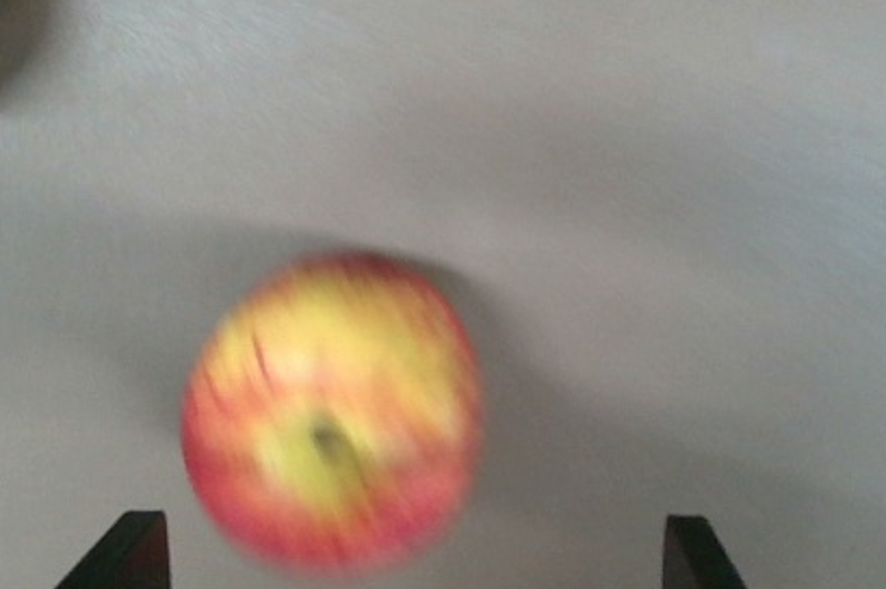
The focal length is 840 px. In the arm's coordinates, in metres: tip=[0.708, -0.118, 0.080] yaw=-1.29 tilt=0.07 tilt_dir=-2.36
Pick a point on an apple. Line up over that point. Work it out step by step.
Apple: at (336, 410)
Where the gripper would land: (418, 511)
Error right in the picture ~ -0.017 m
Error up in the picture ~ 0.025 m
Picture right, in the arm's axes = (cos(yaw), sin(yaw)) = (cos(-1.29), sin(-1.29)) = (0.277, -0.961)
Picture up, in the arm's axes = (-sin(yaw), cos(yaw)) = (0.961, 0.277)
Move = error right * picture right + error up * picture up = -0.017 * (0.277, -0.961) + 0.025 * (0.961, 0.277) = (0.019, 0.023) m
New position = tip + move = (0.708, -0.118) + (0.019, 0.023) = (0.727, -0.095) m
Length of the move = sqrt(0.019**2 + 0.023**2) = 0.030 m
Lined up already (within 0.02 m)? 0.030 >= 0.02, so no
